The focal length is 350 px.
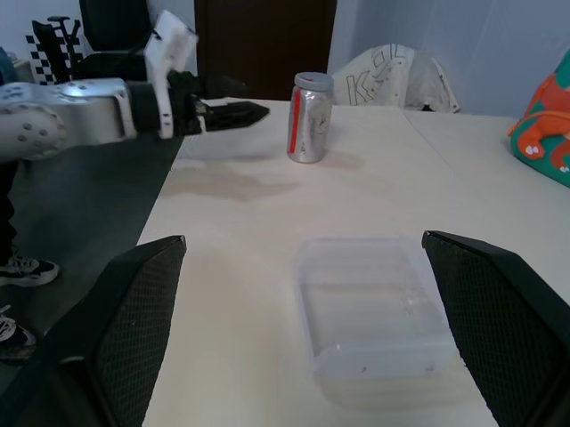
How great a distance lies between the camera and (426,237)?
4.00 inches

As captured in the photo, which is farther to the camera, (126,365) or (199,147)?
(199,147)

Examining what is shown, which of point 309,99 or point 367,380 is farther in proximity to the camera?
point 309,99

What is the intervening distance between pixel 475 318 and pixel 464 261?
0.013 meters

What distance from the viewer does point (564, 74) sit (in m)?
0.512

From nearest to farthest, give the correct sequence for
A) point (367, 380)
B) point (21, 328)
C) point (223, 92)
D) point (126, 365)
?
point (126, 365) < point (367, 380) < point (223, 92) < point (21, 328)

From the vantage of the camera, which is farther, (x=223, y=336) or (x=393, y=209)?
(x=393, y=209)

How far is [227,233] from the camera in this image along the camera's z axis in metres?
0.343

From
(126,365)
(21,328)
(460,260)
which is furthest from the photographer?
(21,328)

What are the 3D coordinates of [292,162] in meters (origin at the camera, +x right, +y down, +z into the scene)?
(0.019, -0.069, 0.478)

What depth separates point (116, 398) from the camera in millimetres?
60

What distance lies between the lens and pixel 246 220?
36.4 cm

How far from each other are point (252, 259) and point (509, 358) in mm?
258

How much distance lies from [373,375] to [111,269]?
0.213 meters

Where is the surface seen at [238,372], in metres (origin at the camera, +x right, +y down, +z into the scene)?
(-0.026, 0.104, 0.229)

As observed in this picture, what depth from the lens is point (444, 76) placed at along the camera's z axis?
1184 mm

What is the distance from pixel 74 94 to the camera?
12.80 inches

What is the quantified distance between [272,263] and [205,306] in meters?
0.072

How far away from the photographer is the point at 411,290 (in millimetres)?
301

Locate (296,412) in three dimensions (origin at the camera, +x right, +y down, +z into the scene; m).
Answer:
(0.011, 0.122, 0.213)

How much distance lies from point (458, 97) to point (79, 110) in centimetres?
115.3

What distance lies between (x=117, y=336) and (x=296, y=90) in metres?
0.417

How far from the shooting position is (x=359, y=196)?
16.71 inches
